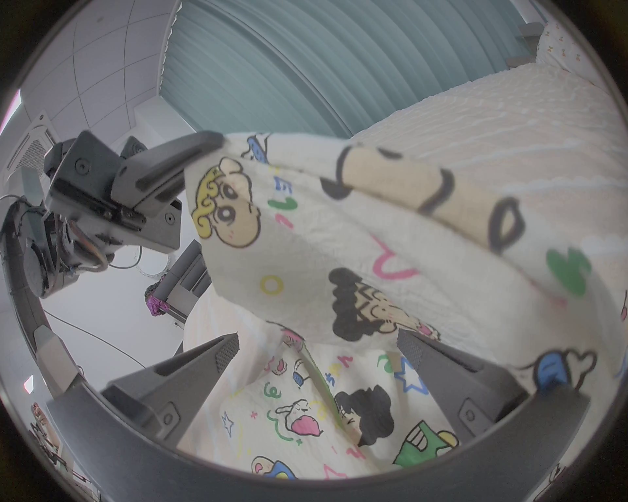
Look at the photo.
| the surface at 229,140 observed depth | 69 mm. |
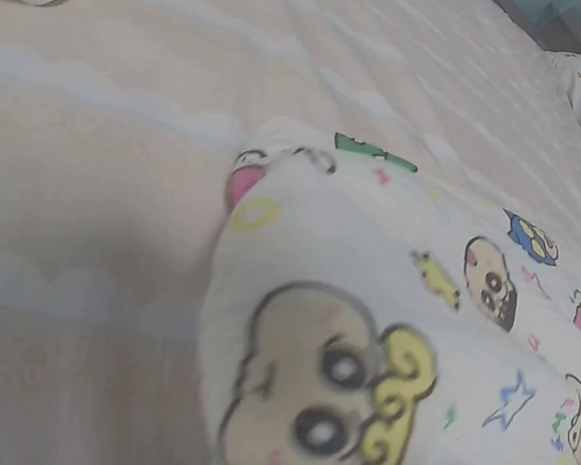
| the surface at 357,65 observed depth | 224 mm. |
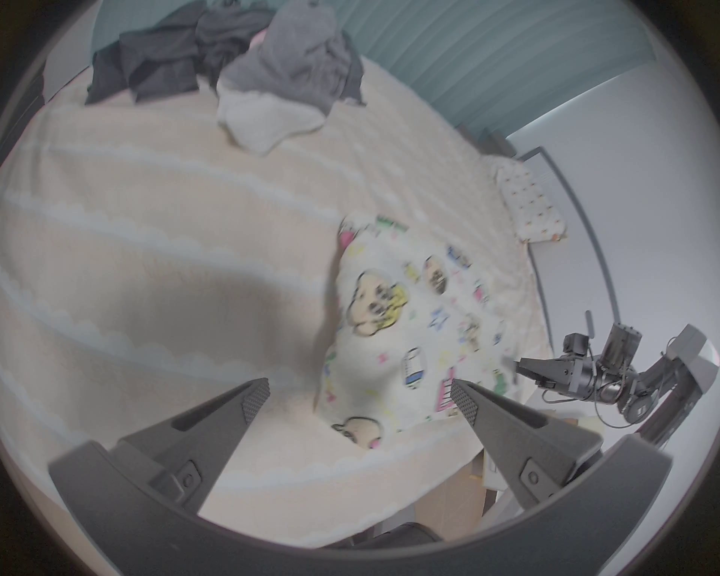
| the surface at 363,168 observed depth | 247 mm. |
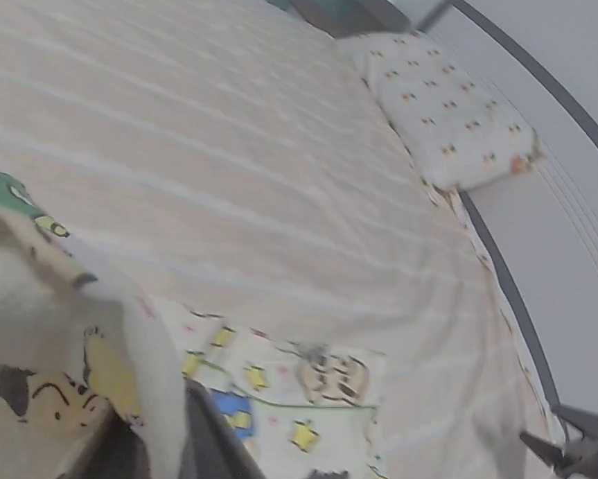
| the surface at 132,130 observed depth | 312 mm. |
